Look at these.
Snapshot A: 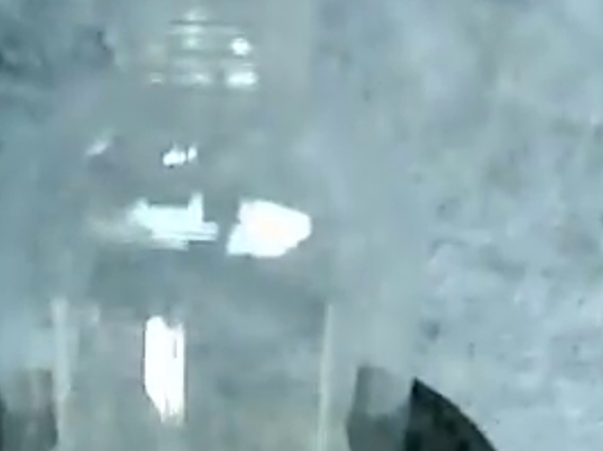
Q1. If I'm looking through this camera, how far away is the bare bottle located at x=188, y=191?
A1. Around 11.6 cm.

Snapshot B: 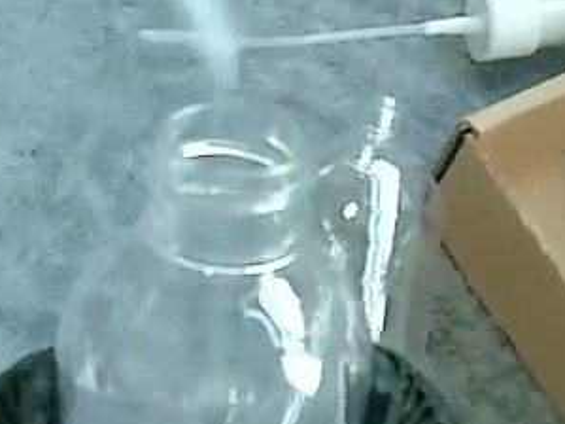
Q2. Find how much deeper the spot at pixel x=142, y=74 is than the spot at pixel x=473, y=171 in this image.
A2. 4.4 cm behind.

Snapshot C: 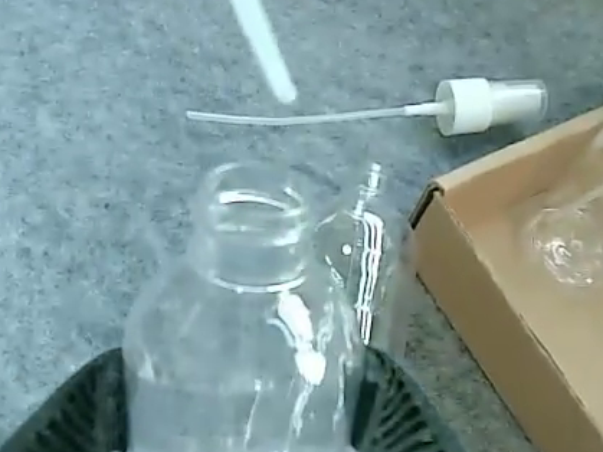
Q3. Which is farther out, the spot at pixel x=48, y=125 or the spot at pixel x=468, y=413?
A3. The spot at pixel x=48, y=125, it's more distant.

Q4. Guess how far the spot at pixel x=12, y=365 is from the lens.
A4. About 20.3 cm from the camera.

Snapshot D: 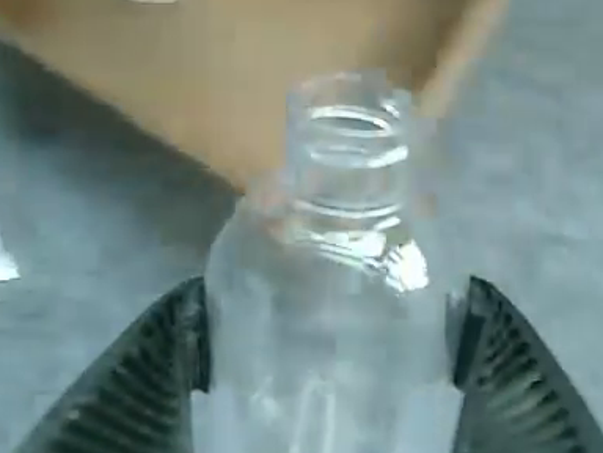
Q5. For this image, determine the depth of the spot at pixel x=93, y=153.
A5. About 26.1 cm from the camera.

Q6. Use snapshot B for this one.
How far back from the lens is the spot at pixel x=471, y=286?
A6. Somewhere near 23.3 cm.

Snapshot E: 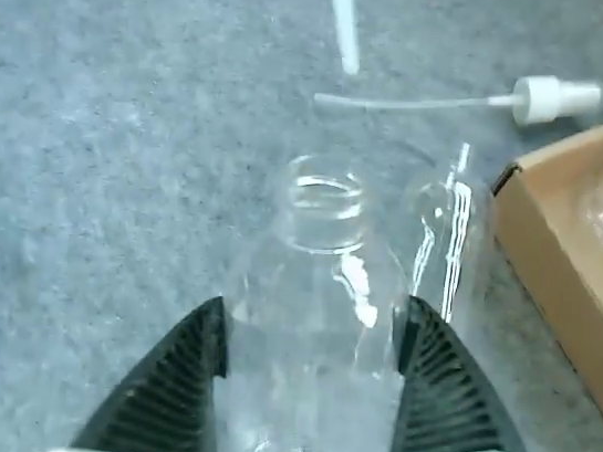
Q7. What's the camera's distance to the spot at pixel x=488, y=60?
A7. Estimated at 27.2 cm.

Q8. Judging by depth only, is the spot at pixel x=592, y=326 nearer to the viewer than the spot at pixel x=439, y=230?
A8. Yep.

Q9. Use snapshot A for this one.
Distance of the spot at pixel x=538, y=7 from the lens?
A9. Looks like 12.1 cm.

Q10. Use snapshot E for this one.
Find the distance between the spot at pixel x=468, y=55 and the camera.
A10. Looks like 27.2 cm.

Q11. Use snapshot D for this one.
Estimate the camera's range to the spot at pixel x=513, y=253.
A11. Around 26.2 cm.

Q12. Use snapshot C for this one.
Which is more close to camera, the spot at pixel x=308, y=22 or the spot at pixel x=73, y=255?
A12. The spot at pixel x=73, y=255, it seems.

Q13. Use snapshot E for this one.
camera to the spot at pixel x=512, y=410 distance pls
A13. It's 19.4 cm away.

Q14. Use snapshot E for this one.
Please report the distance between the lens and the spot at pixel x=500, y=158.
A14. 24.5 cm.

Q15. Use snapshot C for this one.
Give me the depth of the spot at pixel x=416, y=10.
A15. Looks like 31.6 cm.

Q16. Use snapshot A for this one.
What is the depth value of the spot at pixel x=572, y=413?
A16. Close to 14.1 cm.

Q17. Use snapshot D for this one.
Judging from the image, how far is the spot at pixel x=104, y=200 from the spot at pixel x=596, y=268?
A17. About 18.3 cm.

